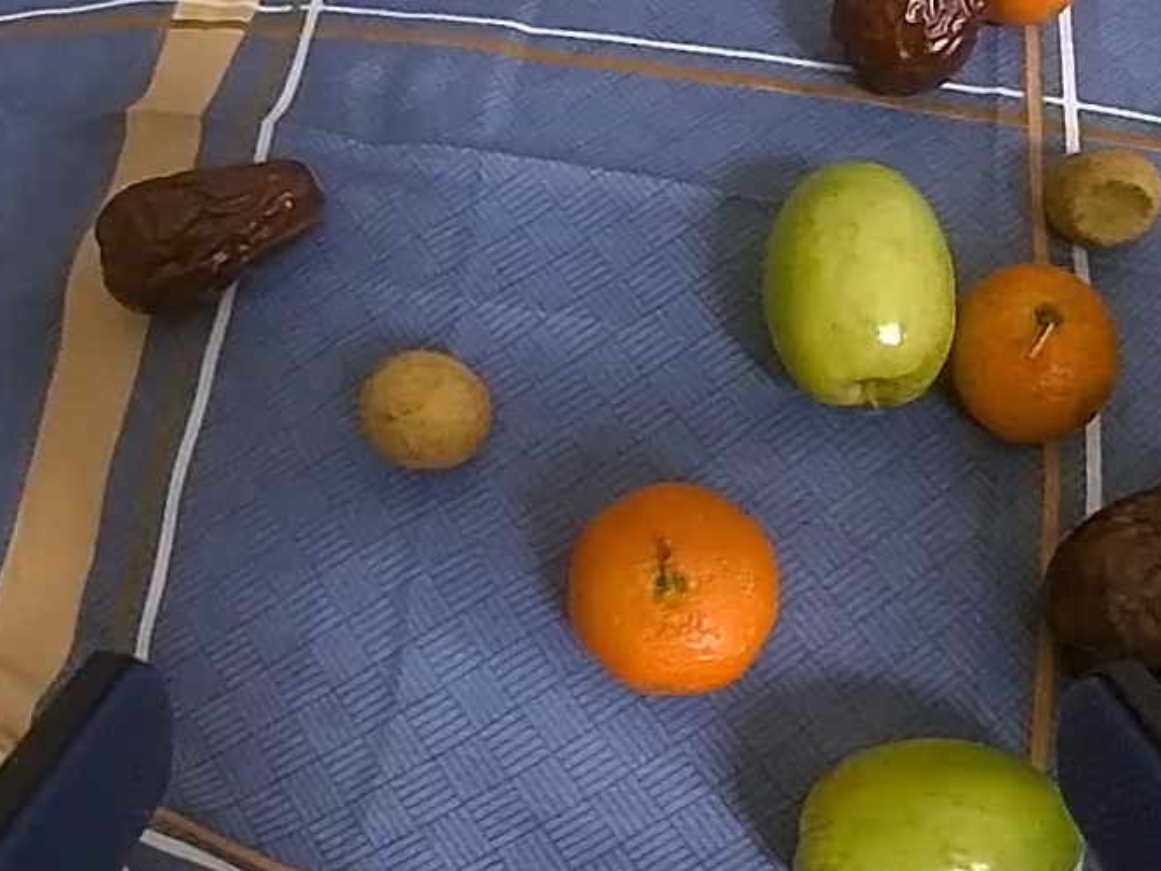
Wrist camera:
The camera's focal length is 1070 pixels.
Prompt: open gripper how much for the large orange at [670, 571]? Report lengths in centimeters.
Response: 3.8 centimeters

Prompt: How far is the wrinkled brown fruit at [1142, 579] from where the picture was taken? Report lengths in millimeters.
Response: 170 millimeters

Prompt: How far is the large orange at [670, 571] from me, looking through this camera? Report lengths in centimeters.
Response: 18.1 centimeters

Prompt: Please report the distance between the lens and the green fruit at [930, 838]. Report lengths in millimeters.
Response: 155 millimeters

